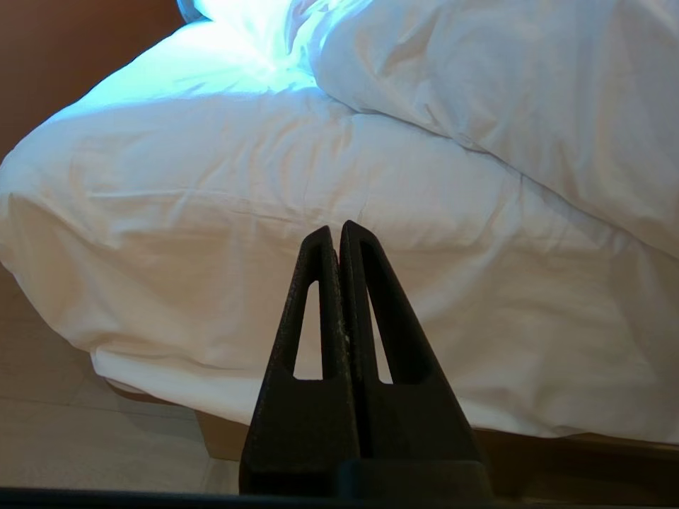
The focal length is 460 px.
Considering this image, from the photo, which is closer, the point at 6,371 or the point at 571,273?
the point at 571,273

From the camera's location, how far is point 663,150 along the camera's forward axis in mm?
318

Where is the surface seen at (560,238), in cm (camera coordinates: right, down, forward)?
(17.7, -1.3, 38.9)

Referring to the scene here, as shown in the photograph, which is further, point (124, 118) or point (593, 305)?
point (124, 118)

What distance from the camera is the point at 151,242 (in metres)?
0.434

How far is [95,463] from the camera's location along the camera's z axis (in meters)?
0.758

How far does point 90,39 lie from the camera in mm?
1693

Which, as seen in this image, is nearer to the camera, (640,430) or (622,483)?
(640,430)

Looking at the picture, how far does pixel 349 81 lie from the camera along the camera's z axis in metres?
0.490

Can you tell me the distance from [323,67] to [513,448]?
557 mm

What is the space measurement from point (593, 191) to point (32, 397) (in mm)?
984

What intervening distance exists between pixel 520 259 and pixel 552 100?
12.6cm

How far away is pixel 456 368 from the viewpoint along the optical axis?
1.540ft

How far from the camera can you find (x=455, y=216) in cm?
39.7

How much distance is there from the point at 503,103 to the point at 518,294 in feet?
0.528

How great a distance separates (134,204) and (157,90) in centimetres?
19.7

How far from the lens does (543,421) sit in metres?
0.467

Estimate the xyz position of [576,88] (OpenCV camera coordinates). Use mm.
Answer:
(169, -119, 348)

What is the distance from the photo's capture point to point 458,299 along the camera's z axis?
1.389 ft

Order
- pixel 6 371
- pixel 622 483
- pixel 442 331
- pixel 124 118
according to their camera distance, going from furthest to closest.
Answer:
1. pixel 6 371
2. pixel 622 483
3. pixel 124 118
4. pixel 442 331

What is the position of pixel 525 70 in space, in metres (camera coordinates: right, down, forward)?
(0.144, -0.144, 0.376)

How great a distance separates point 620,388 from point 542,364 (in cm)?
7.7

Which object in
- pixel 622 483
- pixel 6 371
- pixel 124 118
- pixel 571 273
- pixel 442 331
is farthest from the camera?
pixel 6 371
